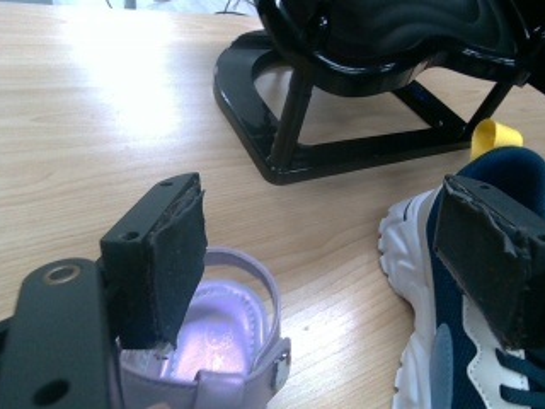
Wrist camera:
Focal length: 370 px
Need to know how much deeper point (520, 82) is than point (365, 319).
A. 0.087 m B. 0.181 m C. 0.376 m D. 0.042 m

A

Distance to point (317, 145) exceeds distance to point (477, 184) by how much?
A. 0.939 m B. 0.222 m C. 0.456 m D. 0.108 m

B

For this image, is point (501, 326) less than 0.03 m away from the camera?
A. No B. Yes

A

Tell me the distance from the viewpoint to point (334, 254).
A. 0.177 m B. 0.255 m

B

